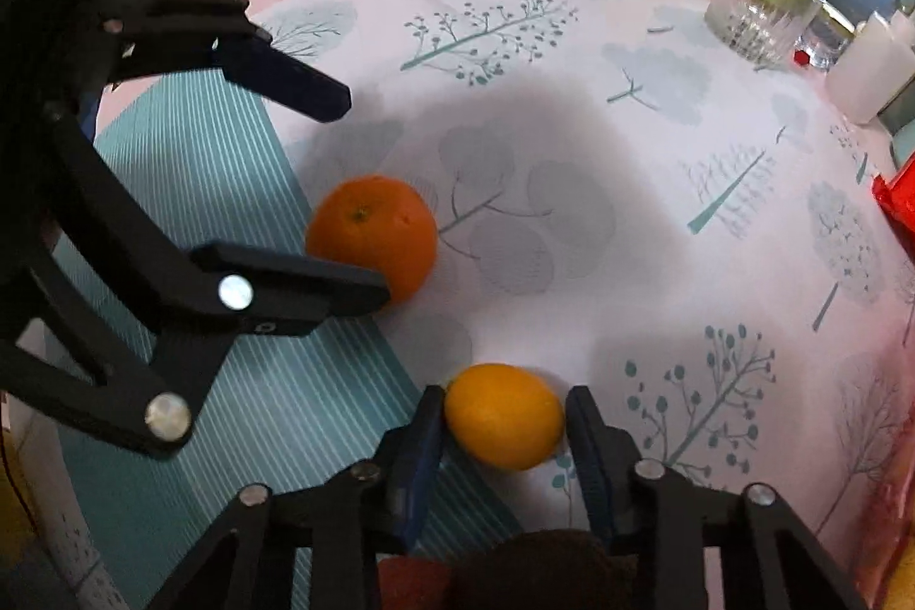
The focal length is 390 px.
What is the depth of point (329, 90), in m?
0.120
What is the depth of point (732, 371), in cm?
13.8
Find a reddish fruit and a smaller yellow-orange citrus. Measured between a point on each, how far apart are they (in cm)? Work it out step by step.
Reddish fruit: at (414, 596), depth: about 8.4 cm
Smaller yellow-orange citrus: at (503, 415), depth: about 10.2 cm
Gap across the image: about 6.0 cm
Depth gap = 10.2 - 8.4 = 1.8 cm
Straight-line distance = sqrt(gap across the image^2 + depth gap^2) = sqrt(6.0^2 + 1.8^2) = 6.3 cm
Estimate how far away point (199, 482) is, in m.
0.106
